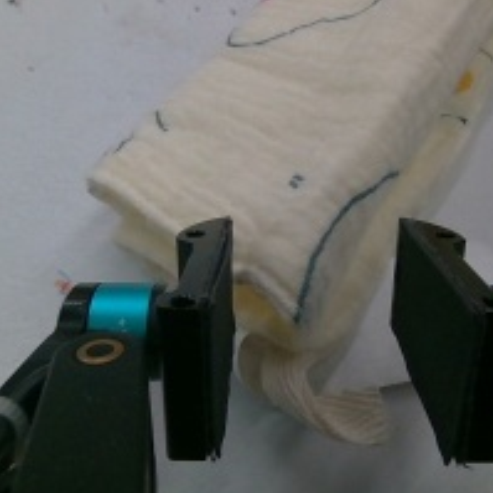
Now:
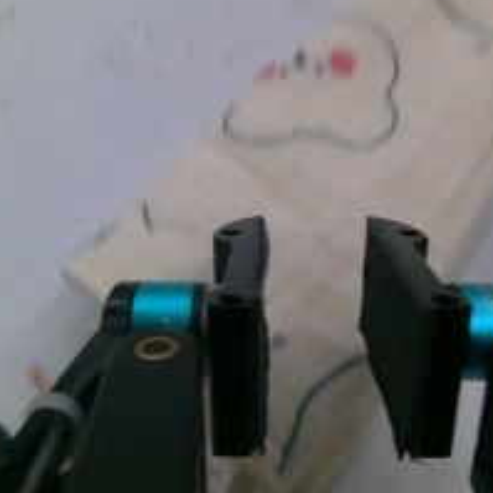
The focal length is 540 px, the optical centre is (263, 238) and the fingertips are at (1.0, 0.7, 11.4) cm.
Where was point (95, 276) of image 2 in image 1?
[119, 179]
